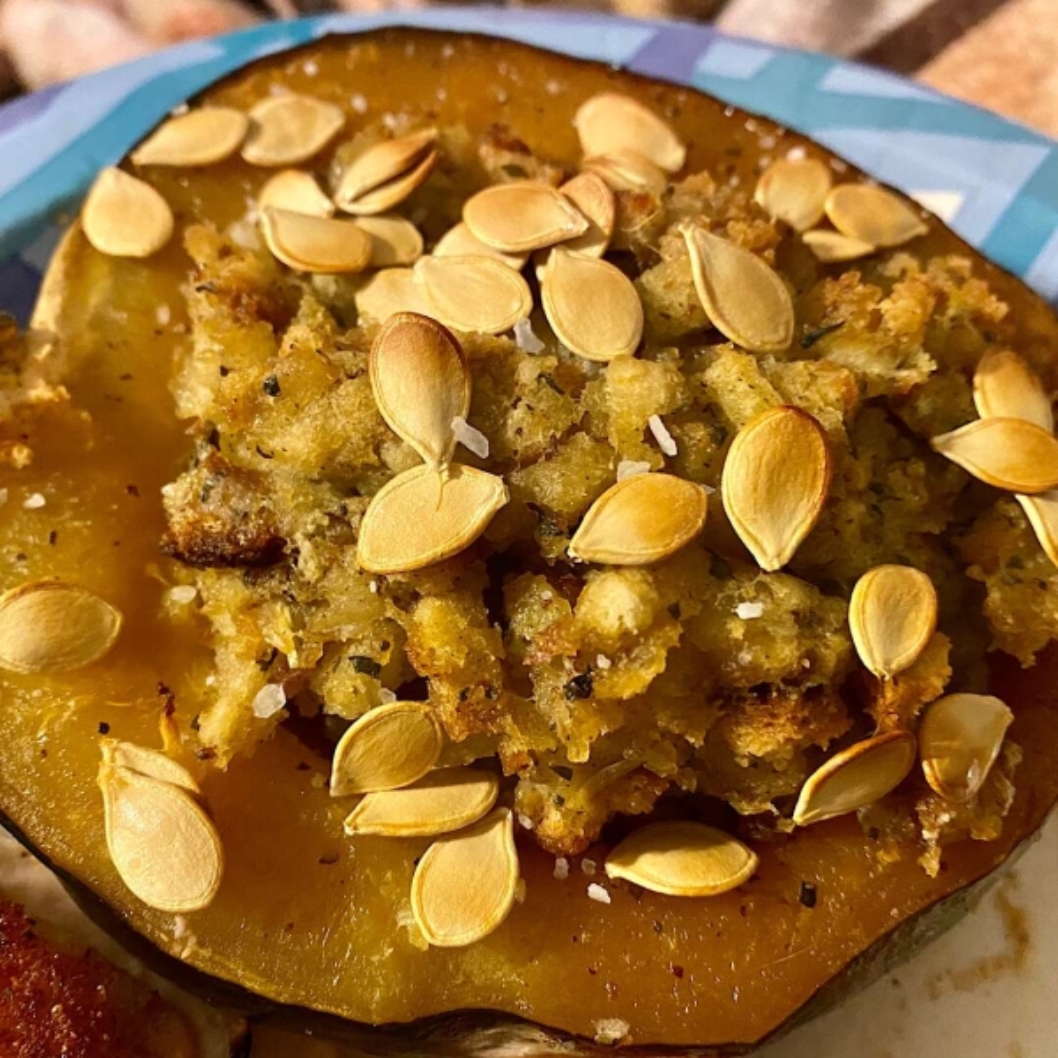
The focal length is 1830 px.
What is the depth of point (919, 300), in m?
0.193
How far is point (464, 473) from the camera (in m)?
0.179
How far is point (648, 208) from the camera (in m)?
0.200
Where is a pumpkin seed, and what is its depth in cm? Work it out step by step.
Pixel: (776, 482)
Endpoints: (764, 568), (787, 406)
Apparent size = sqrt((787 - 764)^2 + (568 - 406)^2) = 164 px
Physical size: about 1.6 cm
Distance from the camera = focal length * physical size / apparent size = 1830 * 1.6 / 164 = 17.9 cm
